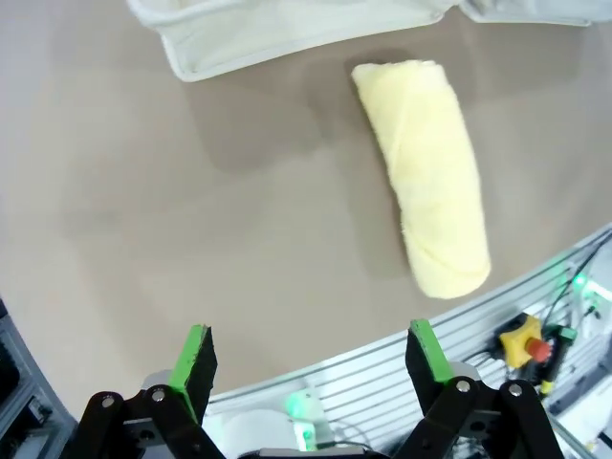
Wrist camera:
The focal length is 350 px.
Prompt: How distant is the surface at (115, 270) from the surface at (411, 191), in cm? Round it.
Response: 29 centimeters

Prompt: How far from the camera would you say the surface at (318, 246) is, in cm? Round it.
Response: 34 centimeters

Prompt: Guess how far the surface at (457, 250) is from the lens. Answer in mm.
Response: 285 millimeters

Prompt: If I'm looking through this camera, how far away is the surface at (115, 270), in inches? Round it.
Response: 12 inches

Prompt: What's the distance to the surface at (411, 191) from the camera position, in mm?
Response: 288 millimeters

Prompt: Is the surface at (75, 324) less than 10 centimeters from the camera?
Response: no

